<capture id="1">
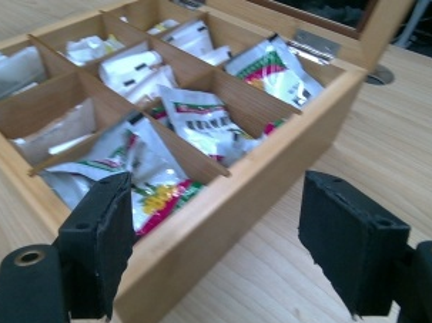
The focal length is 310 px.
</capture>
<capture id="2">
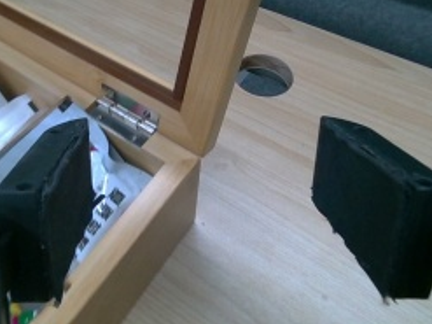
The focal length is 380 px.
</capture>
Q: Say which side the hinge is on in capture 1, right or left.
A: Right.
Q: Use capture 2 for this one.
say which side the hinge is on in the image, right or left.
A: Left.
